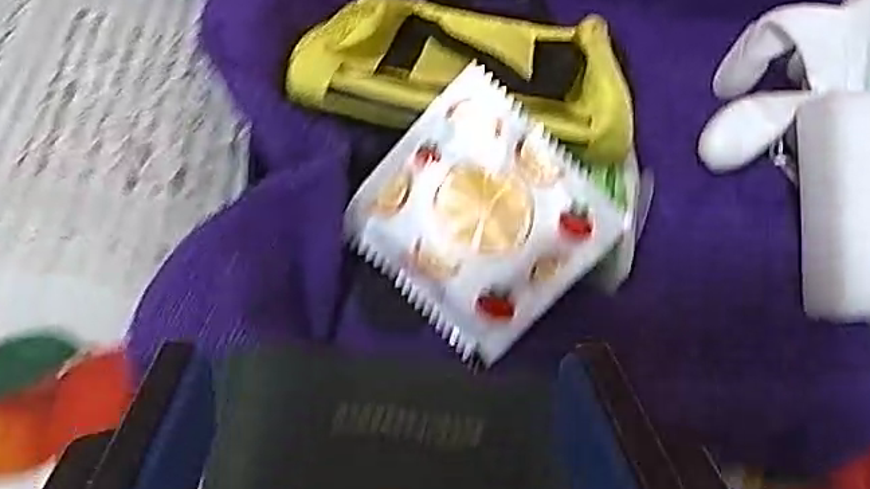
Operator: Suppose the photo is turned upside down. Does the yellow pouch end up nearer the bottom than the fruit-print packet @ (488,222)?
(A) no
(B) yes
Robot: (B)
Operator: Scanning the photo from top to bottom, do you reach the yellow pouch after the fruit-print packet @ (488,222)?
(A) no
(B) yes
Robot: (A)
